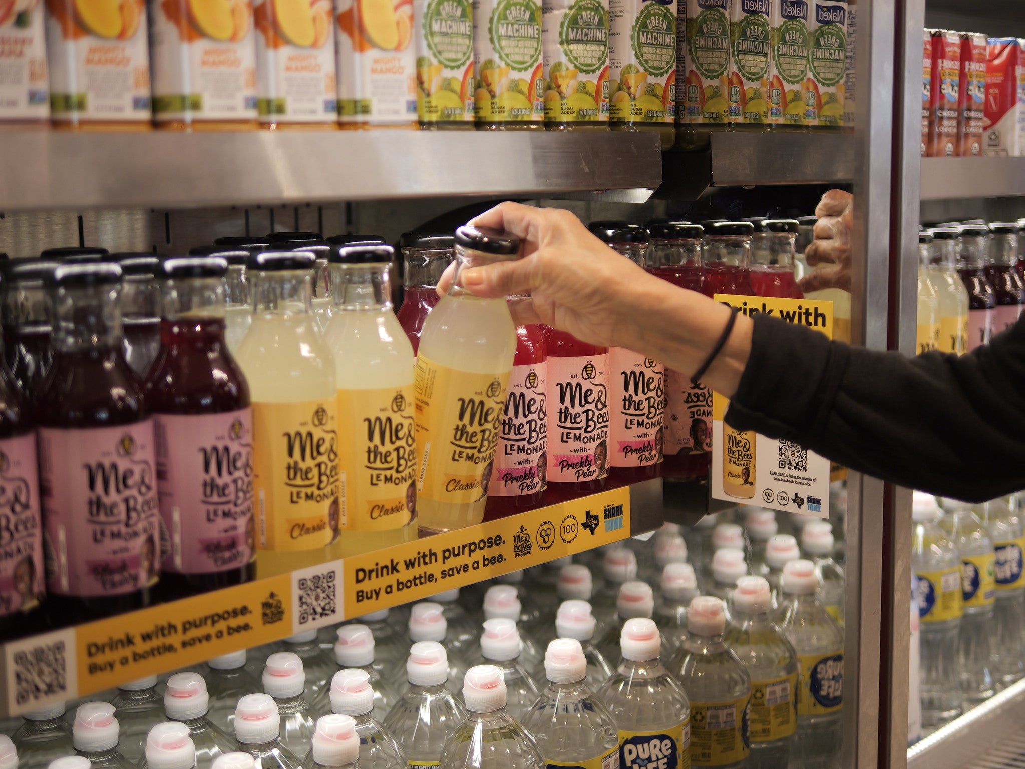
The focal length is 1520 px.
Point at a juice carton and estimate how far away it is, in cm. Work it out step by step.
Location: (944, 94)
Opposite edges: (941, 156), (947, 30)
Apparent size = √((947 − 941)² + (156 − 30)²) = 126 px
Real size ≈ 11.7 cm
Distance = focal length × real size / apparent size = 1520 × 11.7 / 126 = 141.1 cm
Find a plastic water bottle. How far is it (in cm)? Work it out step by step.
Location: (936, 612)
Opposite edges: (930, 496), (944, 723)
Apparent size = √((944 − 930)² + (723 − 496)²) = 227 px
Real size ≈ 22.8 cm
Distance = focal length × real size / apparent size = 1520 × 22.8 / 227 = 152.7 cm
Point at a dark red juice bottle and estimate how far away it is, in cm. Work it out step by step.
Location: (96, 456)
Opposite edges: (84, 265), (105, 616)
Apparent size = √((105 − 84)² + (616 − 265)²) = 352 px
Real size ≈ 19.0 cm
Distance = focal length × real size / apparent size = 1520 × 19.0 / 352 = 82.0 cm
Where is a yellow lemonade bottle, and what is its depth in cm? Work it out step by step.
Location: (290, 417)
Opposite edges: (281, 251), (299, 567)
Apparent size = √((299 − 281)² + (567 − 251)²) = 317 px
Real size ≈ 18.6 cm
Distance = focal length × real size / apparent size = 1520 × 18.6 / 317 = 89.2 cm
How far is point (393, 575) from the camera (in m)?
0.917
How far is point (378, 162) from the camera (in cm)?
90.8
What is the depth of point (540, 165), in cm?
98.0
